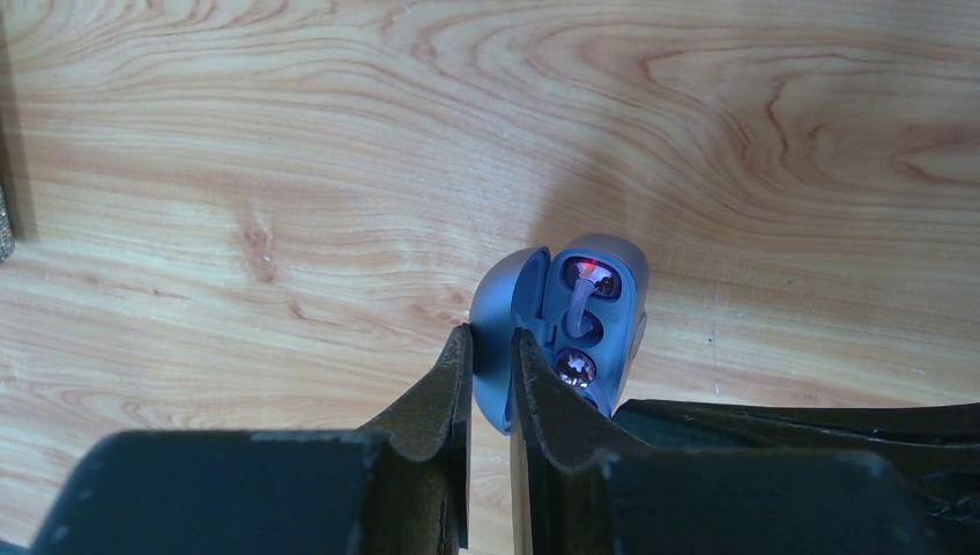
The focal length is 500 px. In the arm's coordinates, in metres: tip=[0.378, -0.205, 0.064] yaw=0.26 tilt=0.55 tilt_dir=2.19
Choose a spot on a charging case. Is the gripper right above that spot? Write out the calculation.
Charging case: at (607, 335)
Going straight down, the gripper lands at: (522, 279)
Gap right in the picture ≈ 0.033 m
Gap up in the picture ≈ 0.004 m
Picture right, in the arm's axes = (cos(yaw), sin(yaw)) = (cos(0.26), sin(0.26)) = (0.966, 0.257)
Picture up, in the arm's axes = (-sin(yaw), cos(yaw)) = (-0.257, 0.966)
Move = gap right × picture right + gap up × picture up = 0.033 × (0.966, 0.257) + 0.004 × (-0.257, 0.966) = (0.031, 0.012) m
Goal = tip + move = (0.378, -0.205) + (0.031, 0.012) = (0.409, -0.193) m
Distance to move = √(0.031² + 0.012²) = 0.033 m
Lined up (within 0.02 m)? 0.033 ≥ 0.02, so no
